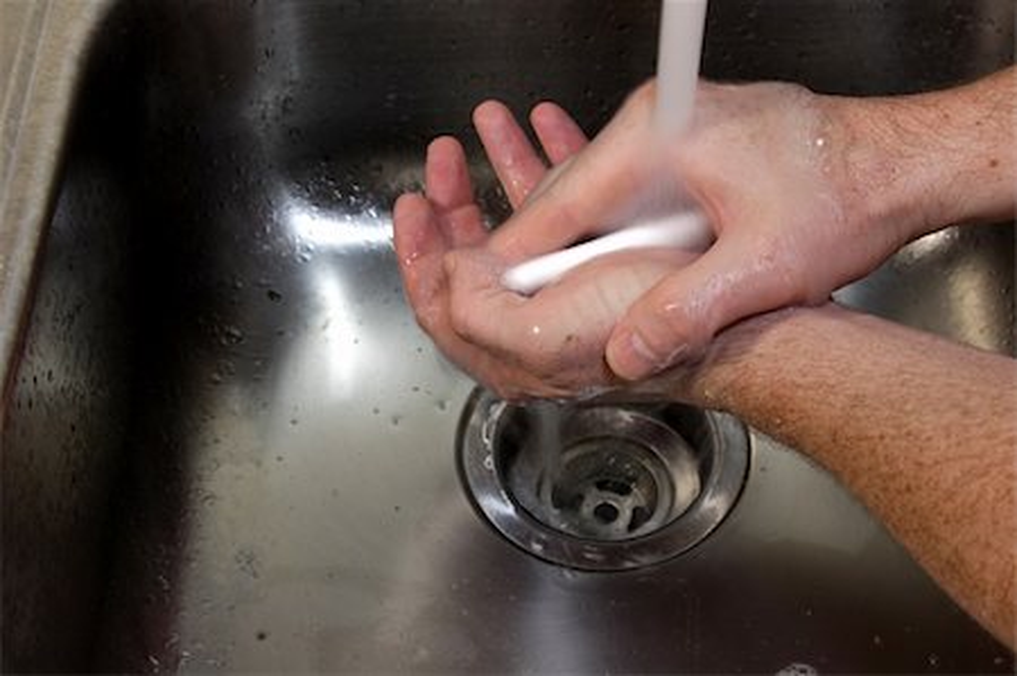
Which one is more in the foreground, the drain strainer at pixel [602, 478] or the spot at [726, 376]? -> the spot at [726, 376]
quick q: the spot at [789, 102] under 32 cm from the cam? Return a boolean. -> false
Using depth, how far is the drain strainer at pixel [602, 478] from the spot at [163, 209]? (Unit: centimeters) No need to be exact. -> 21 cm
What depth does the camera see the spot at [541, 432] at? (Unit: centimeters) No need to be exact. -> 80 cm
